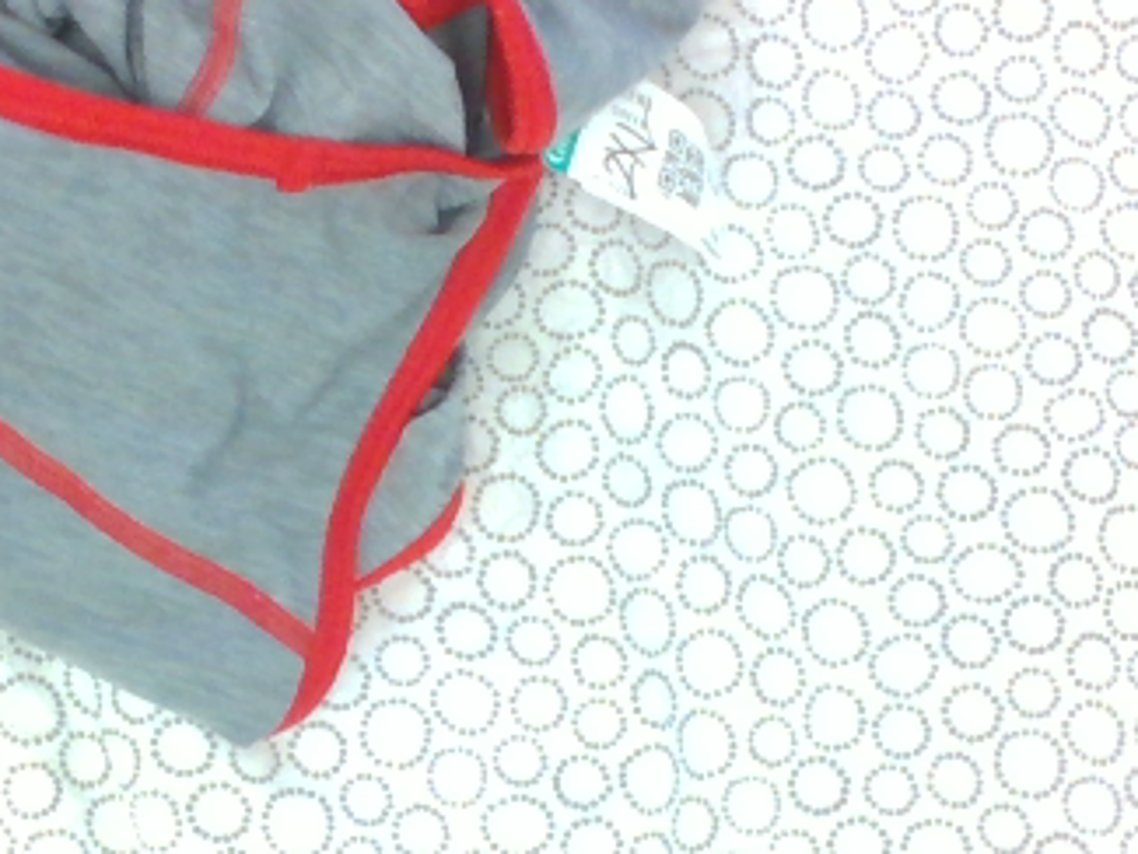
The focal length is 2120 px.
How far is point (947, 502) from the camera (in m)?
0.533
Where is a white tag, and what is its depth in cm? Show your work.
Location: (653, 169)
Edge pixels: (631, 213), (688, 108)
Size in the image = √((688 - 631)² + (213 - 108)²) = 119 px
Real size ≈ 3.1 cm
Distance = focal length × real size / size in the image = 2120 × 3.1 / 119 = 55.2 cm
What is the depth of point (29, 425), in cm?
48.4
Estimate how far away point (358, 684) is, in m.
0.520
